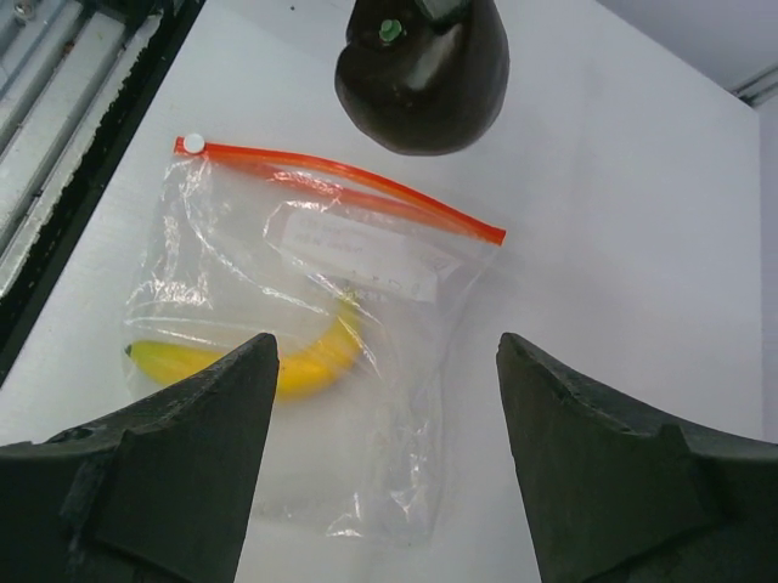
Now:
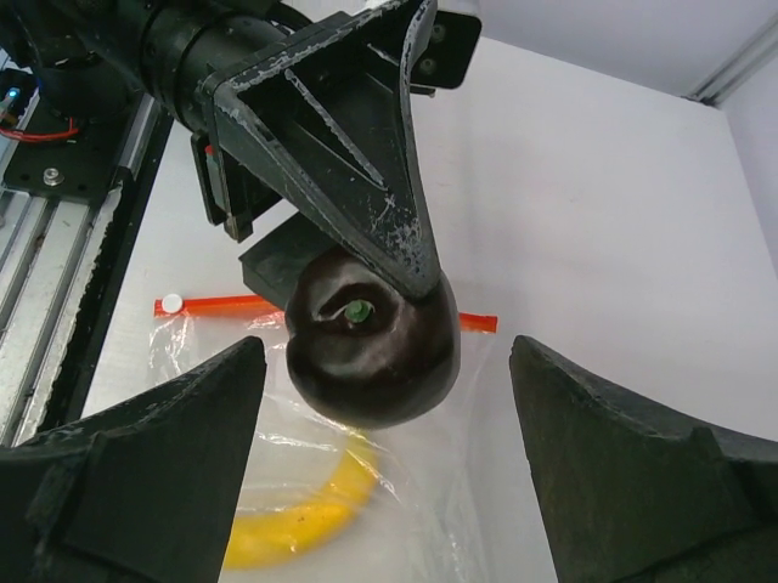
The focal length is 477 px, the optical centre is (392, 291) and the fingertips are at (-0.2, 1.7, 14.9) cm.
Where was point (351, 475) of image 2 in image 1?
[338, 339]
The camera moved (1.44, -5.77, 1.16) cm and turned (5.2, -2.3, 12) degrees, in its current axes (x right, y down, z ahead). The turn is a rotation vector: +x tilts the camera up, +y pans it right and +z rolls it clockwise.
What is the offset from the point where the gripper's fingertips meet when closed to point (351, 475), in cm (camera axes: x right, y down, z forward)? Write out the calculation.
Same point in image 1: (338, 339)
Lens distortion: small
Corrected for the turn = (338, 339) rotated by (-5.2, 2.3, -12) degrees = (372, 391)
Parallax in y = 391 − 475 = -84 px
Pixels from centre = 391 − 291 = 100 px
Depth = (focal length × move down − pixels from centre × move ahead) ÷ parallax = (477 × (-5.77) − 100 × 1.16) ÷ (-84) = (-2752.29 − 116) ÷ (-84) = -2868.29 ÷ (-84) = 34.1 cm
Right of the camera = (x − centre x) × depth ÷ focal length = (351 − 392) × 34.1 ÷ 477 = -2.9 cm
Down from the camera = (y − centre y) × depth ÷ focal length = (475 − 291) × 34.1 ÷ 477 = 13.2 cm
From the fingertips = (right, down, depth) − fingertips = (-2.9, 13.2, 34.1) − (-0.2, 1.7, 14.9) = (-2.7, 11.5, 19.2) cm
Would closing now pinch that exact spot? no
